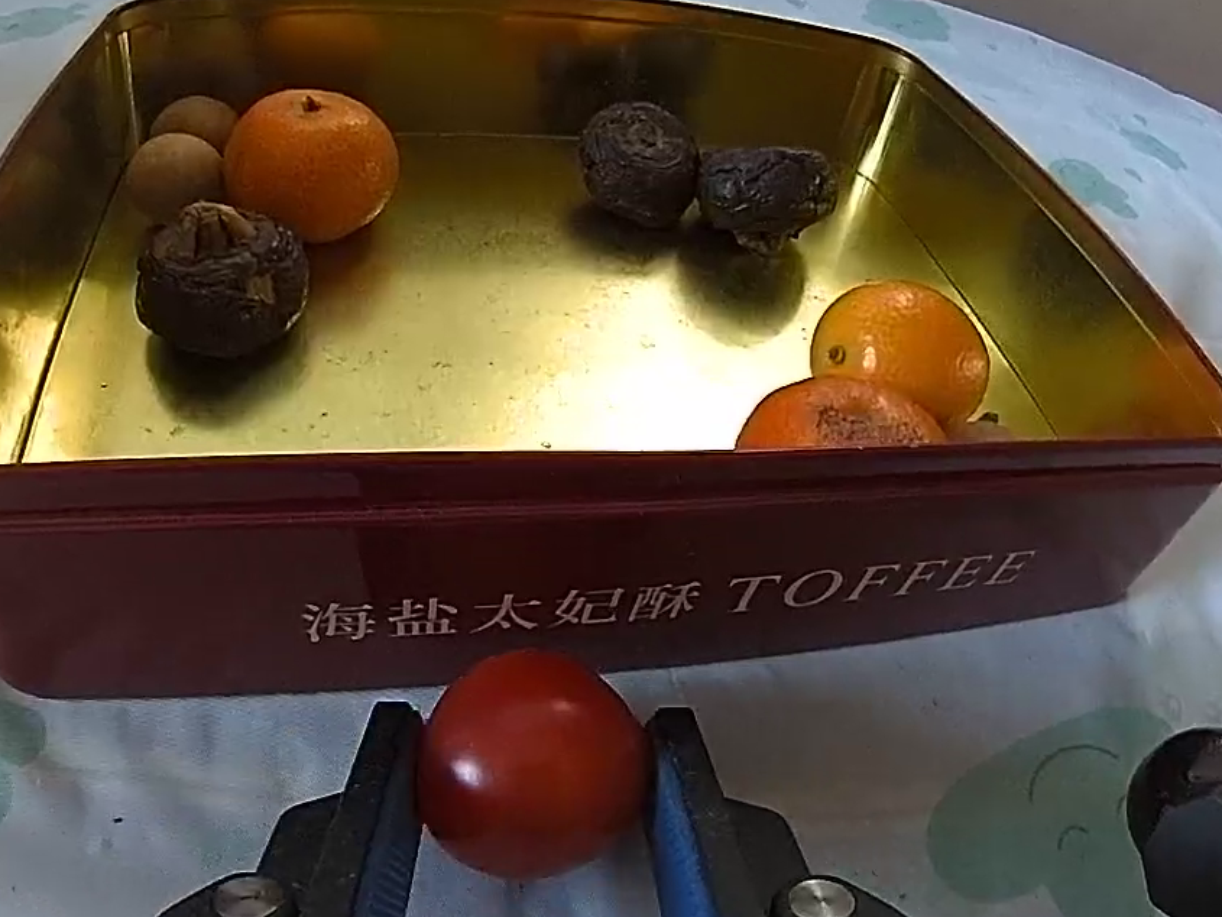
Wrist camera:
Operator: Compared with the spot now at the image centre, does the large orange near [311, 158] slip out of the picture later or earlier when the camera turns left?
Robot: later
Operator: Reading the image from left to right, which do you come to first, the red tomato near [537, 764] or the wrinkled dark fruit near [223, 275]?
Robot: the wrinkled dark fruit
Operator: A hand sweeping in sideways from the right side of the frame would come level with which one first, the large orange near [311, 158] or the red tomato near [537, 764]?
Robot: the red tomato
Operator: If you ran a tape measure from the lens to each object, which of the red tomato near [537, 764] or the wrinkled dark fruit near [223, 275] would give the smaller reading?
Robot: the red tomato
Operator: A robot ignoring depth compares the image sizes of the red tomato near [537, 764] and the wrinkled dark fruit near [223, 275]. Would it underestimate or overestimate the true size of the red tomato near [537, 764] relative to the wrinkled dark fruit near [223, 275]?
Robot: overestimate
Operator: Suppose the picture is rotated 270 degrees counterclockwise. Is the wrinkled dark fruit near [223, 275] then in the bottom or top half?
Robot: top
